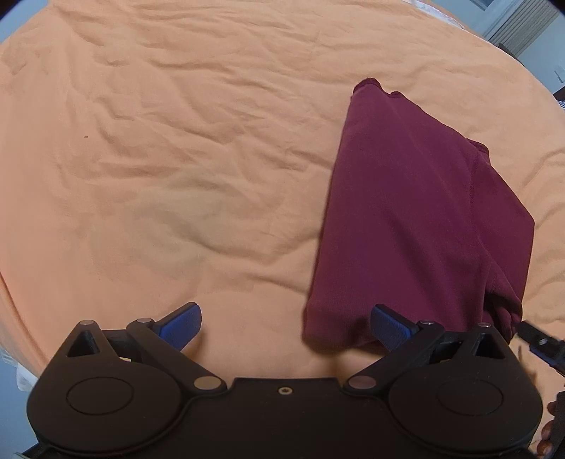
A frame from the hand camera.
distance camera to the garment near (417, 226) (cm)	22
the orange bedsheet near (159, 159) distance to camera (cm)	22
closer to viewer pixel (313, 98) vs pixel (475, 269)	pixel (475, 269)
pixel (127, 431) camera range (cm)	4
